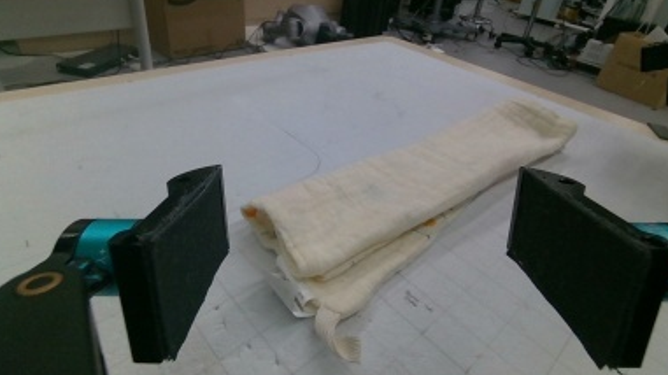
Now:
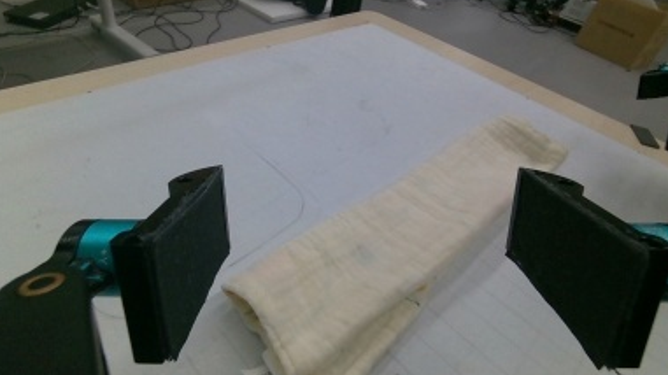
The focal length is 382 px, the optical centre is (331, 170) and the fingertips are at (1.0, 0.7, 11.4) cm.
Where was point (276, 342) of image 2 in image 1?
[289, 243]
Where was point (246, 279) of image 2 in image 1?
[265, 197]
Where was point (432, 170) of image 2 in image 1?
[442, 137]
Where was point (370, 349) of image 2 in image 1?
[381, 266]
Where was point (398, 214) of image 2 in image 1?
[409, 165]
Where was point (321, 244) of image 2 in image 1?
[335, 181]
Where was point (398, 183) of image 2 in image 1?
[409, 145]
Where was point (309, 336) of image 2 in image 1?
[321, 246]
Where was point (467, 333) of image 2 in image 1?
[478, 264]
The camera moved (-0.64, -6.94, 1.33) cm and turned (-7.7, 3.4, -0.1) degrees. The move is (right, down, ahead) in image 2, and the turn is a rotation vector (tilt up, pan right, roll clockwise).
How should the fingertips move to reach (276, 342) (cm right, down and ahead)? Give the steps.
Same point in image 1: (289, 243)
Lens distortion: small
Without the rotation = (289, 243) rotated by (7.7, -3.4, 0.1) degrees = (267, 191)
Shift in y = 191 − 342 = -151 px
Pixels from centre = 191 − 170 = 21 px
Depth = (focal length × move down − pixels from centre × move ahead) ÷ shift = (382 × (-6.94) − 21 × 1.33) ÷ (-151) = (-2651.08 − 27.93) ÷ (-151) = -2679.01 ÷ (-151) = 17.7 cm
Right of the camera = (x − centre x) × depth ÷ focal length = (276 − 331) × 17.7 ÷ 382 = -2.5 cm
Down from the camera = (y − centre y) × depth ÷ focal length = (342 − 170) × 17.7 ÷ 382 = 8.0 cm
From the fingertips = (right, down, depth) − fingertips = (-2.5, 8.0, 17.7) − (1.0, 0.7, 11.4) = (-3.5, 7.3, 6.3) cm
If I closed now, would that point be between the fingertips? no
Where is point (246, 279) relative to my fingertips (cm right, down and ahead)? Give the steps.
Same point in image 1: (265, 197)
Lens distortion: small
Without the rotation = (265, 197) rotated by (7.7, -3.4, 0.1) degrees = (241, 145)
Shift in y = 145 − 279 = -134 px
Pixels from centre = 145 − 170 = -25 px
Depth = (focal length × move down − pixels from centre × move ahead) ÷ shift = (382 × (-6.94) − (-25) × 1.33) ÷ (-134) = (-2651.08 − (-33.25)) ÷ (-134) = -2617.83 ÷ (-134) = 19.5 cm
Right of the camera = (x − centre x) × depth ÷ focal length = (246 − 331) × 19.5 ÷ 382 = -4.3 cm
Down from the camera = (y − centre y) × depth ÷ focal length = (279 − 170) × 19.5 ÷ 382 = 5.6 cm
From the fingertips = (right, down, depth) − fingertips = (-4.3, 5.6, 19.5) − (1.0, 0.7, 11.4) = (-5.3, 4.9, 8.1) cm
If I closed now, would that point be between the fingertips? no
